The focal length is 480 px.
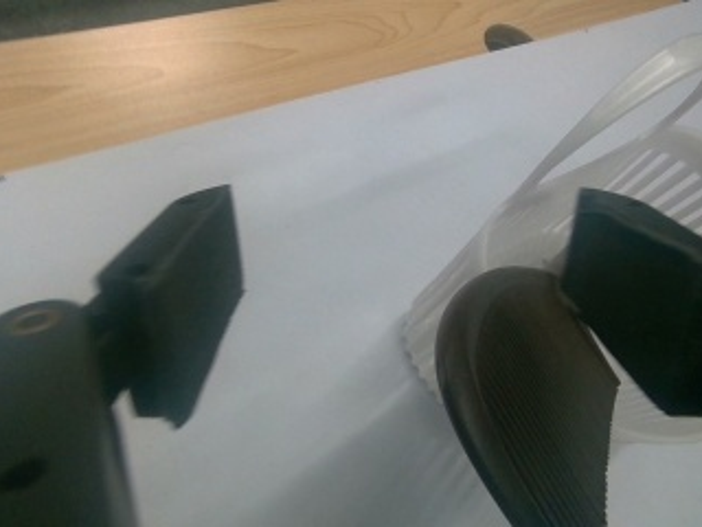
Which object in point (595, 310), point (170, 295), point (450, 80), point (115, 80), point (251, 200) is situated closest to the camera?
point (170, 295)

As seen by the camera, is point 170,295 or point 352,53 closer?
point 170,295

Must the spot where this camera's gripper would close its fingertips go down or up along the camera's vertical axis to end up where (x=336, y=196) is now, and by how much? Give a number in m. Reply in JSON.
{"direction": "up", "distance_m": 0.030}

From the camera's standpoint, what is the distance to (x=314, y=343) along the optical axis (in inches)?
8.40

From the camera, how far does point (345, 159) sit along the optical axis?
0.260m

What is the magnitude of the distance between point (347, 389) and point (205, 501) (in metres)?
0.069

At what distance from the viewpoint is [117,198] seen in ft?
0.726

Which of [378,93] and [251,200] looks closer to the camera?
[251,200]

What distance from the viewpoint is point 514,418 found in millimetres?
82

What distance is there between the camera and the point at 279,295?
219mm

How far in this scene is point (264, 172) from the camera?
244 mm

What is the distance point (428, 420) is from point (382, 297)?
60 millimetres

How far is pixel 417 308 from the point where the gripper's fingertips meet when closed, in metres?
0.101

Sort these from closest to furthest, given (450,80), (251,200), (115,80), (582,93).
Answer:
(251,200), (115,80), (450,80), (582,93)

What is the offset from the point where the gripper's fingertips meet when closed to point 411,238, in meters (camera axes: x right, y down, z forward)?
(0.022, -0.009, 0.141)

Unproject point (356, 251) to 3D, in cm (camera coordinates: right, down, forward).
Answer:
(0.3, -0.6, 23.8)

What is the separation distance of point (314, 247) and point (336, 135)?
72 millimetres

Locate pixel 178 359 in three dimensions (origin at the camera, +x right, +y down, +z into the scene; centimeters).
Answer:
(-2.8, 1.6, 8.0)

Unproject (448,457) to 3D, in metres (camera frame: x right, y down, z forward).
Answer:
(0.043, 0.085, 0.205)

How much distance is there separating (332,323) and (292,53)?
0.189m

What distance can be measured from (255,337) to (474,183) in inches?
5.99

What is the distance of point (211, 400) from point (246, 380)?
0.016m

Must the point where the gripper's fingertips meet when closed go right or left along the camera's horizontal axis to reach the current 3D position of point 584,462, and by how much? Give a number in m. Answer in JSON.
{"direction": "right", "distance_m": 0.038}

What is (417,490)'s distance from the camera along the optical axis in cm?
19.7

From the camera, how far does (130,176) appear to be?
0.227m

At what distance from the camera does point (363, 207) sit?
0.817 ft

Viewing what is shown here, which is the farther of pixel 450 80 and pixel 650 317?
pixel 450 80
